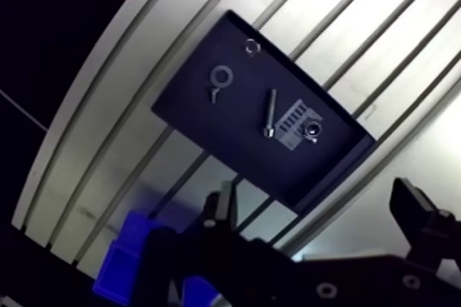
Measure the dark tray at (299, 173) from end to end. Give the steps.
Physical size ≈ 21.4 cm
Endpoints: (188, 58), (341, 180)
Apparent size = √((341 − 188)² + (180 − 58)²) = 196 px
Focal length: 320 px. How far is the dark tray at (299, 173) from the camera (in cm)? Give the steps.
Depth = focal length × physical size ÷ apparent size = 320 × 21.4 ÷ 196 = 34.9 cm
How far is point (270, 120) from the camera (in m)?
0.339
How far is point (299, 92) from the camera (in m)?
0.337
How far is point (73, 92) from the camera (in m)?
0.317
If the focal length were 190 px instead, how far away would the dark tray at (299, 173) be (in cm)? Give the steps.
Depth = focal length × physical size ÷ apparent size = 190 × 21.4 ÷ 196 = 20.7 cm
